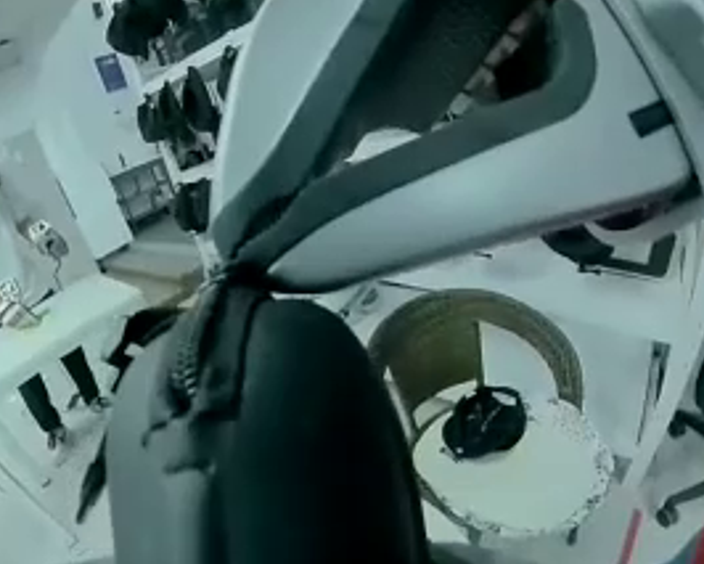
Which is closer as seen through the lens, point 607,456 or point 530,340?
point 607,456

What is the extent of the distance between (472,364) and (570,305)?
0.30m

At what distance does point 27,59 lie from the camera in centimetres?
334.9

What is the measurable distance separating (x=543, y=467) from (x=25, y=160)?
4819 millimetres

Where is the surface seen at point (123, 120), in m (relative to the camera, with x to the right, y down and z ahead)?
(-2.675, -2.051, 4.298)

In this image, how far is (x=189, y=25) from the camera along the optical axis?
4.665 feet

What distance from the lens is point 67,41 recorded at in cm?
366.2

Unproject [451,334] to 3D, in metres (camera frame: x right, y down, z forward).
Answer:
(0.264, 0.136, 1.054)

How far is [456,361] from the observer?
42.30 inches

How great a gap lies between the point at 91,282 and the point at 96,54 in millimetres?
4074

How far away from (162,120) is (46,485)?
5.938ft

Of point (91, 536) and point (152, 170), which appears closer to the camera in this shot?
point (91, 536)

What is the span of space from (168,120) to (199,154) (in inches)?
8.40

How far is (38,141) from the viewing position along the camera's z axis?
347.3cm

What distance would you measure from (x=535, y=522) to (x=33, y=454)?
2.41m

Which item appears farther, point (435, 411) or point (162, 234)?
point (162, 234)

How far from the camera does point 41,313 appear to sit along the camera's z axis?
4.453 ft

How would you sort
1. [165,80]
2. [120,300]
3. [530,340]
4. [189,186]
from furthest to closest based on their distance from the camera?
[189,186] > [165,80] > [120,300] > [530,340]

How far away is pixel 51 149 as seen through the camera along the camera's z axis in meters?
3.64

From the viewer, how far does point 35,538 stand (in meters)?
1.16

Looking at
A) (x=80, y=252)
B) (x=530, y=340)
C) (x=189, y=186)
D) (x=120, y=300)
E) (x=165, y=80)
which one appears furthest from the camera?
(x=80, y=252)

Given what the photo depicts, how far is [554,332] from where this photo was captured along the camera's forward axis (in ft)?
3.24

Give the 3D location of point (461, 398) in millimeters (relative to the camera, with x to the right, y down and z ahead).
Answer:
(290, 295, 1004)
